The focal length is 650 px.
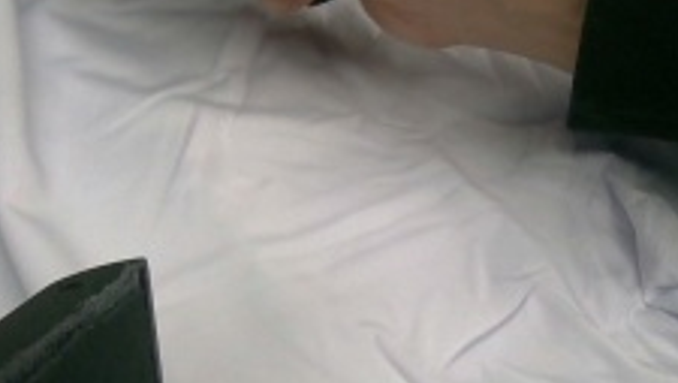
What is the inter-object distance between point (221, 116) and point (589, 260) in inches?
5.25

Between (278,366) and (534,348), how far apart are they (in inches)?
2.87

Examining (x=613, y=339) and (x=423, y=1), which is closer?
(x=613, y=339)

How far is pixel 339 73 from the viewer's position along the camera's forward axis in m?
0.261

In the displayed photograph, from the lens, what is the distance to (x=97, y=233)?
18.5cm

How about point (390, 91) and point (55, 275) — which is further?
point (390, 91)

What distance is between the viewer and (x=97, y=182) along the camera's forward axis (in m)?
0.199

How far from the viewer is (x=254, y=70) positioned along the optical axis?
0.254 m

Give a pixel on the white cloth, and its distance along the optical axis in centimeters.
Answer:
[414, 330], 17.9 centimeters

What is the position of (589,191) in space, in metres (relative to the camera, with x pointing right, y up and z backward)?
(0.092, 0.000, -0.231)

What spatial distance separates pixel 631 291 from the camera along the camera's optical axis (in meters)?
0.200

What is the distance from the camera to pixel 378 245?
20.0 cm

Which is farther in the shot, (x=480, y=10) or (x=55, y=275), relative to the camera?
(x=480, y=10)

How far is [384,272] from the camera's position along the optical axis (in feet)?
0.630

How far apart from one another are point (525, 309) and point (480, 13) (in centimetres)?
9.8

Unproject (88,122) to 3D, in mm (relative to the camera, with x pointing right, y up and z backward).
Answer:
(-78, 21, -218)

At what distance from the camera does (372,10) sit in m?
0.239

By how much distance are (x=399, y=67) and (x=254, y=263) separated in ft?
0.396
